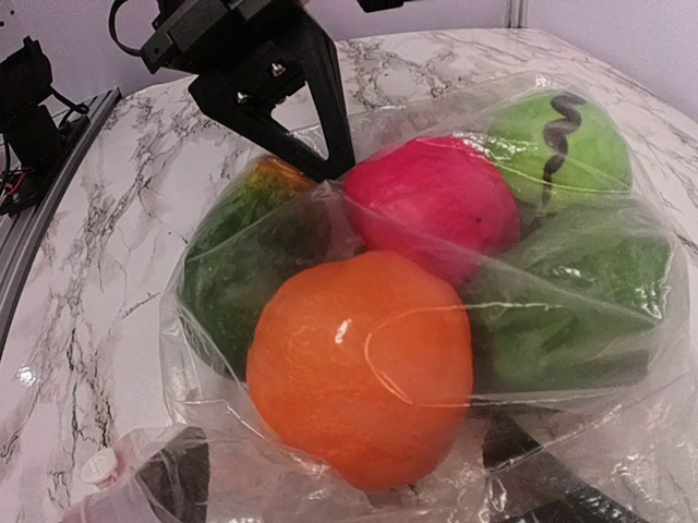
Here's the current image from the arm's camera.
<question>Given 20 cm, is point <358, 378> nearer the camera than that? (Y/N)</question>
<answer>Y</answer>
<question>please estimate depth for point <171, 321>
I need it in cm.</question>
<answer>18.4 cm</answer>
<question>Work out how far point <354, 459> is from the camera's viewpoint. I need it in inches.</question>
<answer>3.5 in</answer>
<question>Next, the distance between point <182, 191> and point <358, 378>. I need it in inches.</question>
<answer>9.0 in</answer>
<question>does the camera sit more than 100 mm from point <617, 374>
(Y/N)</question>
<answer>Y</answer>
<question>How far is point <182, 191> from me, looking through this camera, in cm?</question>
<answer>26.6 cm</answer>
